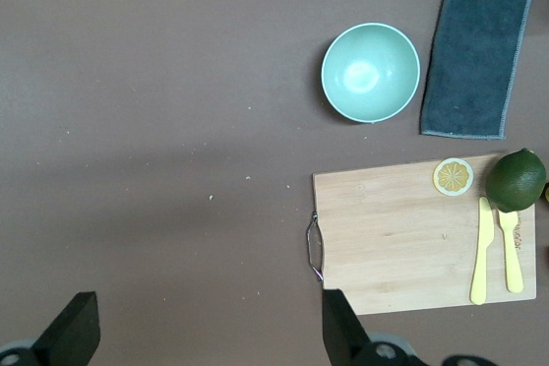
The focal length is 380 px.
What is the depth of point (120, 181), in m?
0.605
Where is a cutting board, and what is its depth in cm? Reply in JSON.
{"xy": [398, 239], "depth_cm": 58.8}
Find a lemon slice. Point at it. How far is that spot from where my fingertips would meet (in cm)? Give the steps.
Where the fingertips would meet: at (211, 296), depth ≈ 16.4 cm
Lemon slice: at (454, 173), depth ≈ 56.7 cm
Forward = object depth - fingertip depth = 56.7 - 16.4 = 40.3 cm
Right of the fingertips ≈ 33.7 cm
Down from the fingertips ≈ -3.6 cm
Distance = sqrt(forward^2 + right^2 + down^2) = sqrt(40.3^2 + 33.7^2 + (-3.6)^2) = 52.7 cm
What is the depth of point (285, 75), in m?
0.571
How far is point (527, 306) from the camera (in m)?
0.603
